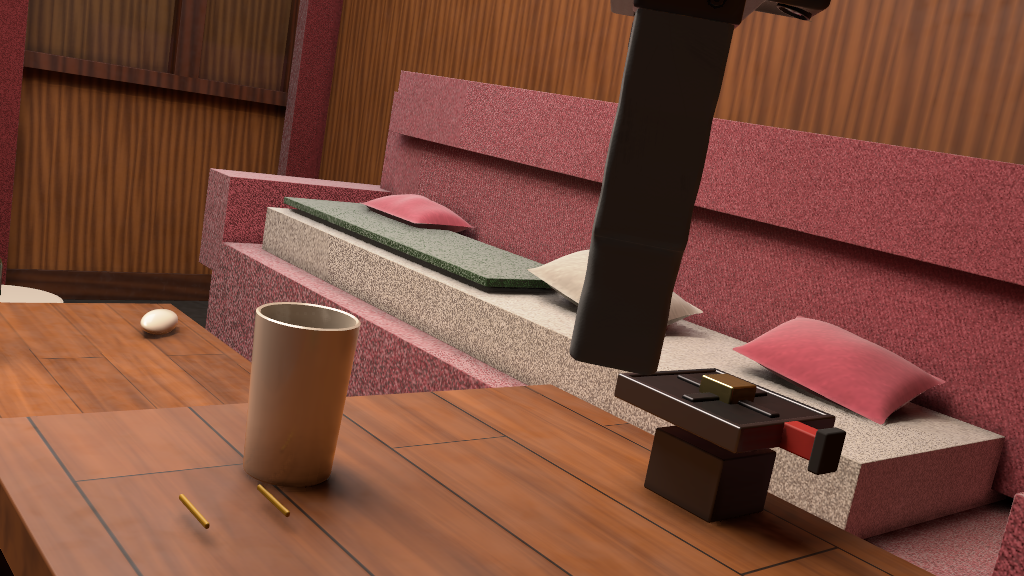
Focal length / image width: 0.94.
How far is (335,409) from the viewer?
669mm

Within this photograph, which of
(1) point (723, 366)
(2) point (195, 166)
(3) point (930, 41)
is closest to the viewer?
(1) point (723, 366)

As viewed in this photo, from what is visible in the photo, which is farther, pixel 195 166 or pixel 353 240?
pixel 195 166

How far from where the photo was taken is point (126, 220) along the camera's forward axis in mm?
3987

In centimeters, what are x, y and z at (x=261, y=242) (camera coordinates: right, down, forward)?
(-77.7, -14.1, 299.3)

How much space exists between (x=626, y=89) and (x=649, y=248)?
0.043 meters

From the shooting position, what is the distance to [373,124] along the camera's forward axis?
396.3 centimetres

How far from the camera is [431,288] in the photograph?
2.232m

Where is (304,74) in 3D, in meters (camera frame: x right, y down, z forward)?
(-0.891, -0.917, 4.144)

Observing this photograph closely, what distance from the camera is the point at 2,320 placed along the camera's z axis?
1974 mm

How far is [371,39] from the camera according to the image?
3987 mm

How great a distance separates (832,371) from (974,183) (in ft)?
1.365

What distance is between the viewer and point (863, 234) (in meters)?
1.872

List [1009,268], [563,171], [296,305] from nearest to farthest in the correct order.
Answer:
[296,305]
[1009,268]
[563,171]

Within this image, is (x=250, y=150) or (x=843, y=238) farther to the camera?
(x=250, y=150)

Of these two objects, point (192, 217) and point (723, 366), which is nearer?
point (723, 366)

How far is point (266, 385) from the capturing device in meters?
0.651

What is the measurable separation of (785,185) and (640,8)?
184.6 cm

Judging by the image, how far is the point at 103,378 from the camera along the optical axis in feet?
5.721

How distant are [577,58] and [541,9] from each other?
0.855ft

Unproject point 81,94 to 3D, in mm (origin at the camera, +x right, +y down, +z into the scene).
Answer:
(-1677, -754, 3758)

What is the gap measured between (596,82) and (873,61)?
92.5 centimetres

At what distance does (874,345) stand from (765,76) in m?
0.980
